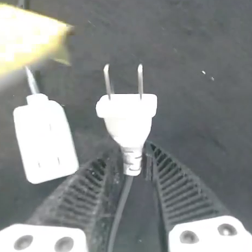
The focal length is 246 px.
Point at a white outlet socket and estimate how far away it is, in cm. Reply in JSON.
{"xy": [45, 142], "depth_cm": 15.8}
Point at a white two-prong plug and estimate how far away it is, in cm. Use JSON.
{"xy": [126, 114], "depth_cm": 10.5}
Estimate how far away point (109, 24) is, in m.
0.190
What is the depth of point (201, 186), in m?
0.095
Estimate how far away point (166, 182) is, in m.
0.101
